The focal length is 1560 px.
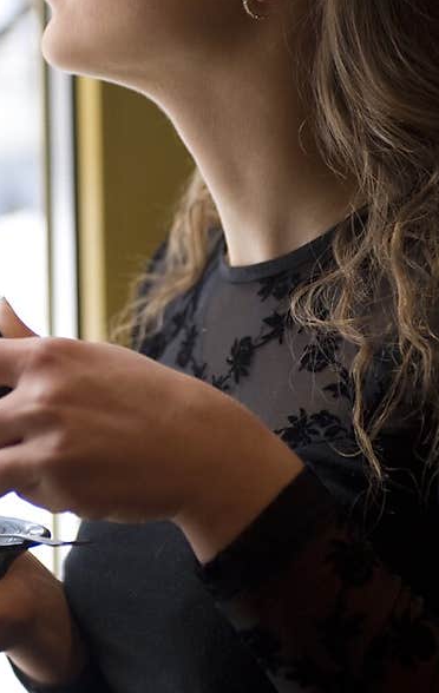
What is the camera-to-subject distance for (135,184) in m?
1.60

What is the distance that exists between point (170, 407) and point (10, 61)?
89 cm

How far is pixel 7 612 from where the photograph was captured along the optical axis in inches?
44.7

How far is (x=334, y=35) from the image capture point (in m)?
1.02

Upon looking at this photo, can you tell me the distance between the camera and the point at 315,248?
108 centimetres

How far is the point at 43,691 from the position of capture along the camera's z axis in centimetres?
118

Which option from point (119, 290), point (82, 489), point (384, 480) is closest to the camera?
point (82, 489)

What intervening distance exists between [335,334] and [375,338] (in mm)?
51

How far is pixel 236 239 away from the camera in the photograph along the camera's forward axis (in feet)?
3.77

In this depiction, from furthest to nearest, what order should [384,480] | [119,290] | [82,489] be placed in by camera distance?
[119,290] > [384,480] > [82,489]

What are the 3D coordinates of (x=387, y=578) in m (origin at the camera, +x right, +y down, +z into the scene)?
(0.08, 0.12, 0.79)

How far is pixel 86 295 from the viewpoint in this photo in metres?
1.60

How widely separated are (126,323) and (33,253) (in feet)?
0.62

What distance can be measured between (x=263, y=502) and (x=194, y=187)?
0.63 m

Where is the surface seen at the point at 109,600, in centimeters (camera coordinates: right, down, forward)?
(-8, 18, 111)

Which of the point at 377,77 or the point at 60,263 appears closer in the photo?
the point at 377,77

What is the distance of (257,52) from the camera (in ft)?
3.49

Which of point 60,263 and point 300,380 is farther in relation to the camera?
point 60,263

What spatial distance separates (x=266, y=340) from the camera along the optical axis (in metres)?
1.09

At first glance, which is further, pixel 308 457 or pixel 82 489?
pixel 308 457

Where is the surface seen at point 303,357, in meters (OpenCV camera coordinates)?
(0.06, 0.01, 1.04)

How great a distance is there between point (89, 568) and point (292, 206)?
302mm

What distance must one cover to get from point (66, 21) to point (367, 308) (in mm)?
280
